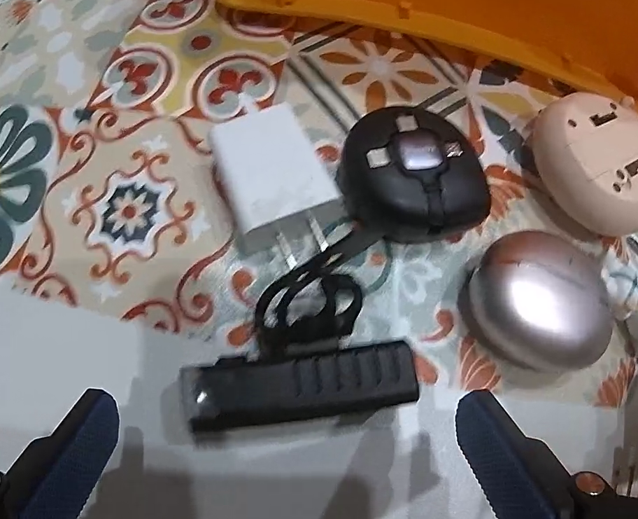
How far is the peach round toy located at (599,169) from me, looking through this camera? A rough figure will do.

15cm.

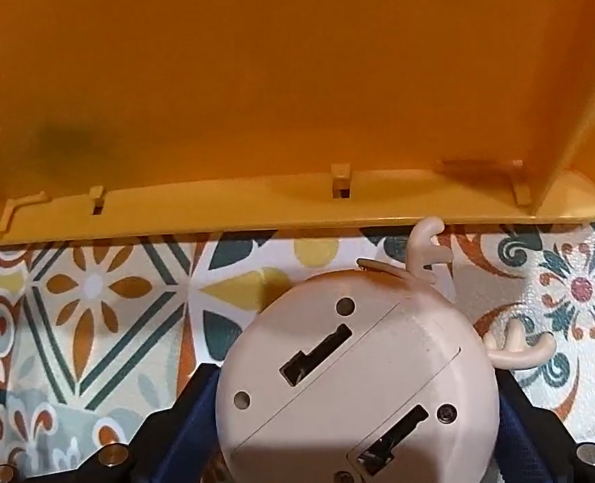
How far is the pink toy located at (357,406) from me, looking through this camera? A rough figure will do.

9cm.

